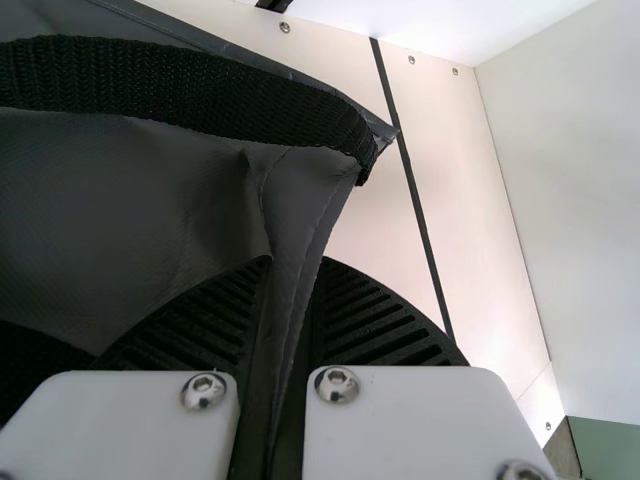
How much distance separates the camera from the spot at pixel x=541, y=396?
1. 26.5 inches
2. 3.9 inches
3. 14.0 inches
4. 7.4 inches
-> 1
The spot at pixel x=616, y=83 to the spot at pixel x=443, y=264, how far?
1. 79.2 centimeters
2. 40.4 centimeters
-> 2
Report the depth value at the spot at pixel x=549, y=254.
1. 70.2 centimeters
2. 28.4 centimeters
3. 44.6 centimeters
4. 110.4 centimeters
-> 1
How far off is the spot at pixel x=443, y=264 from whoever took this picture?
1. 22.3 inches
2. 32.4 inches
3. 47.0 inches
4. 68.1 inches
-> 1
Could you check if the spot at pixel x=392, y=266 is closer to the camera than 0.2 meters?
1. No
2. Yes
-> 1
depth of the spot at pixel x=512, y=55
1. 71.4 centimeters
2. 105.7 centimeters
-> 1
